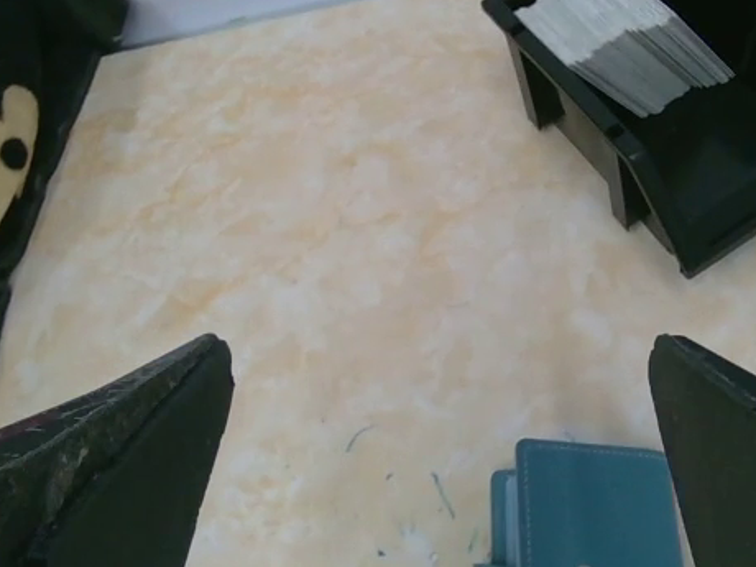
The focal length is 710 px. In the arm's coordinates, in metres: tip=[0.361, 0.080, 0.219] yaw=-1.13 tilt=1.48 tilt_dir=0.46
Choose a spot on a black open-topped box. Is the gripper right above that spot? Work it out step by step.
Black open-topped box: at (751, 130)
Spot straight below the gripper: (564, 534)
Gap right in the image: about 0.120 m
Gap up in the image: about 0.210 m
Image right, in the arm's axes = (cos(yaw), sin(yaw)) = (cos(-1.13), sin(-1.13)) = (0.427, -0.904)
Image up, in the arm's axes = (-sin(yaw), cos(yaw)) = (0.904, 0.427)
Move = gap right * image right + gap up * image up = 0.120 * (0.427, -0.904) + 0.210 * (0.904, 0.427) = (0.241, -0.019) m
New position = tip + move = (0.361, 0.080) + (0.241, -0.019) = (0.602, 0.061) m
Distance to move = sqrt(0.241^2 + (-0.019)^2) = 0.242 m
Lined up (within 0.02 m)? 0.242 >= 0.02, so no
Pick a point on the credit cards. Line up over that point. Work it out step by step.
Credit cards: at (628, 40)
Spot straight below the gripper: (564, 534)
Gap right in the image: about 0.059 m
Gap up in the image: about 0.224 m
Image right, in the arm's axes = (cos(yaw), sin(yaw)) = (cos(-1.13), sin(-1.13)) = (0.427, -0.904)
Image up, in the arm's axes = (-sin(yaw), cos(yaw)) = (0.904, 0.427)
Move = gap right * image right + gap up * image up = 0.059 * (0.427, -0.904) + 0.224 * (0.904, 0.427) = (0.228, 0.042) m
New position = tip + move = (0.361, 0.080) + (0.228, 0.042) = (0.589, 0.122) m
Distance to move = sqrt(0.228^2 + 0.042^2) = 0.232 m
Already lined up (within 0.02 m)? 0.232 >= 0.02, so no
